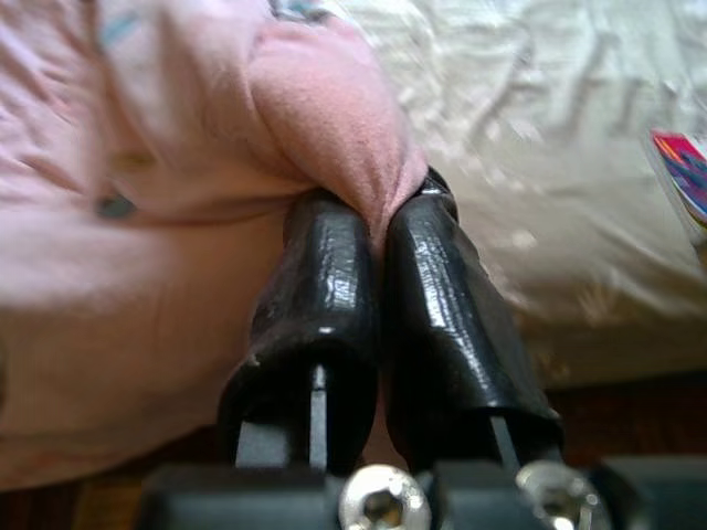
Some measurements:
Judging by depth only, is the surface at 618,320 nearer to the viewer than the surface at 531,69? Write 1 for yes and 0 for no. 1
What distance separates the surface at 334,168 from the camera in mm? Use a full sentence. The range from the camera to the surface at 334,168 is 70 millimeters.
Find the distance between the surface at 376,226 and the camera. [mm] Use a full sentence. The surface at 376,226 lies at roughly 68 millimeters from the camera.
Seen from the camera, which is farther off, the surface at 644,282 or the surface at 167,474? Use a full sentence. From the camera's viewpoint, the farther of the surface at 644,282 and the surface at 167,474 is the surface at 644,282.
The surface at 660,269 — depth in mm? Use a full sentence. The estimated depth of the surface at 660,269 from the camera is 451 millimeters.
